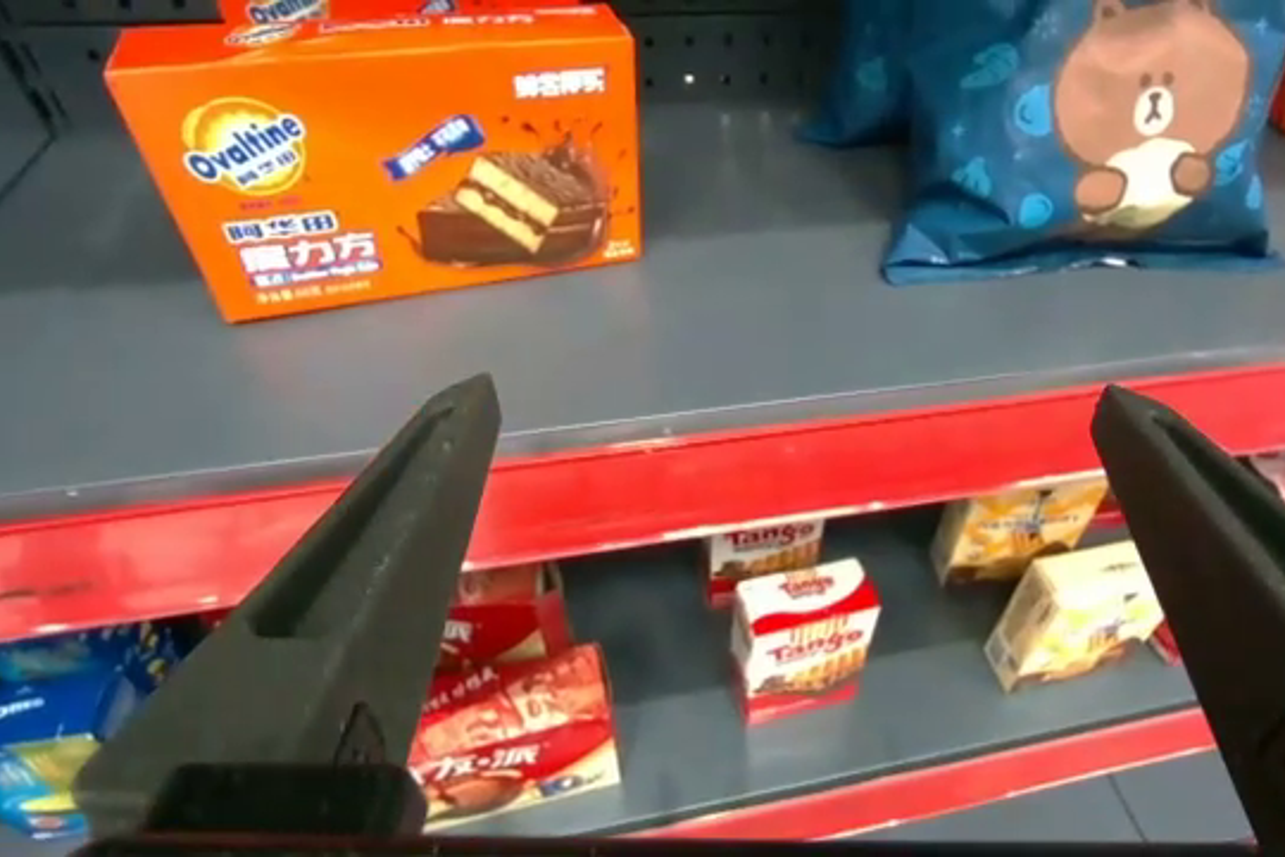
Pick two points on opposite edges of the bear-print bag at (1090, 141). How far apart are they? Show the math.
Actual size ≈ 15.0 cm
Edges: (914, 141), (1257, 141)
Apparent size = 1257 − 914 = 343 px
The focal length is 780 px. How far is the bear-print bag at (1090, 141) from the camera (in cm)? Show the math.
Depth = focal length × actual size ÷ apparent size = 780 × 15.0 ÷ 343 = 34.1 cm
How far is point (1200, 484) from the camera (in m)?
0.096
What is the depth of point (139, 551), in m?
0.259
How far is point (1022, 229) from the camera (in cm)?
35.0
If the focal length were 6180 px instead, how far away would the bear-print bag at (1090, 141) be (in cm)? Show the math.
Depth = focal length × actual size ÷ apparent size = 6180 × 15.0 ÷ 343 = 270.3 cm
